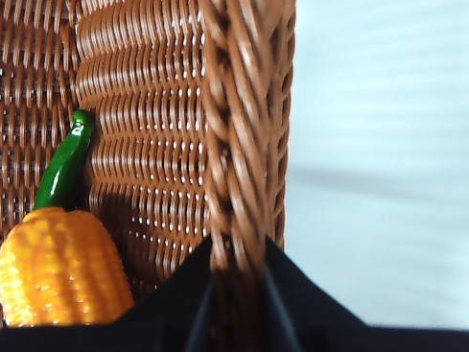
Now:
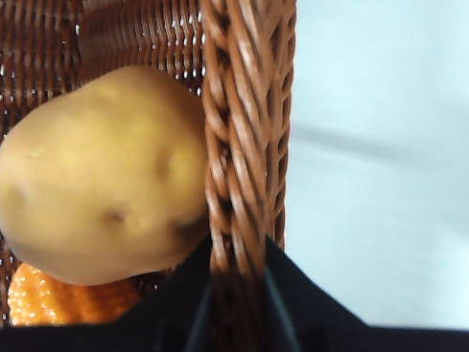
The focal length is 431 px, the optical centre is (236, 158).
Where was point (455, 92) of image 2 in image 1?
[341, 177]
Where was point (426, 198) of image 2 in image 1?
[330, 265]
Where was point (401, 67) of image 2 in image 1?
[303, 159]
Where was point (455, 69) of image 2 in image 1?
[339, 159]
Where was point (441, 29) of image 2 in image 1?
[327, 128]
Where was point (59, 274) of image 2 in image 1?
out of view
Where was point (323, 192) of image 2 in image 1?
hidden
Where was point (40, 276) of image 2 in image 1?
out of view
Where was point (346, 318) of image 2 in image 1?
on the gripper
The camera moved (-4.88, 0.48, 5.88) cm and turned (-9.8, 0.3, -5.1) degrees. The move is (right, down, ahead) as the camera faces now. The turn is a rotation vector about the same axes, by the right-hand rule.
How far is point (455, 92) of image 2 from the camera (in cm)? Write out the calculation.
In image 1: (341, 177)
Lens distortion: small
Without the rotation = (341, 177) rotated by (9.8, -0.3, 5.1) degrees = (340, 112)
Parallax in x = 340 - 455 = -115 px
Pixels from centre = 340 - 236 = 104 px
Depth = (focal length * move right - pixels from centre * move ahead) / parallax = (431 * (-4.88) - 104 * 5.88) / (-115) = (-2103.28 - 611.52) / (-115) = -2714.8 / (-115) = 23.6 cm
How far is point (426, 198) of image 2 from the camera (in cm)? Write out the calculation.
In image 1: (330, 265)
Lens distortion: small
Without the rotation = (330, 265) rotated by (9.8, -0.3, 5.1) degrees = (319, 197)
Parallax in x = 319 - 426 = -107 px
Pixels from centre = 319 - 236 = 83 px
Depth = (focal length * move right - pixels from centre * move ahead) / parallax = (431 * (-4.88) - 83 * 5.88) / (-107) = (-2103.28 - 488.04) / (-107) = -2591.32 / (-107) = 24.2 cm
